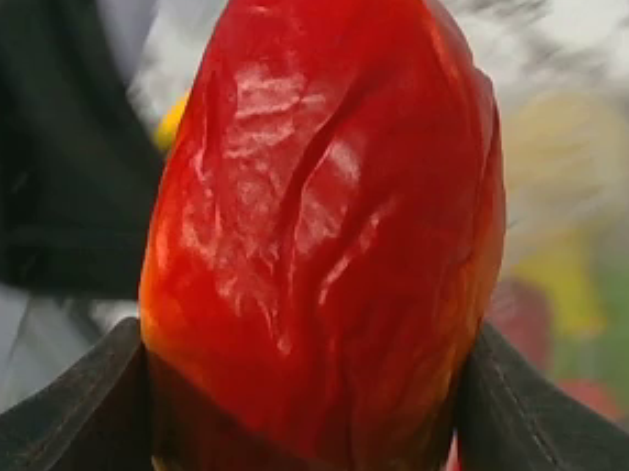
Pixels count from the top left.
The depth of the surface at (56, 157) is 272 mm.
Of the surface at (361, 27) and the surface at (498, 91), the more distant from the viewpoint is the surface at (498, 91).
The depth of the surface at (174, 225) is 118 mm.
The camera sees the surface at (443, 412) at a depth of 122 mm.
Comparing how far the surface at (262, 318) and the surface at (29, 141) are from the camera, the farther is the surface at (29, 141).
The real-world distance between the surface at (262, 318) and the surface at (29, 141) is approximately 182 mm.
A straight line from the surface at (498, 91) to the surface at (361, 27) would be 381 mm long.
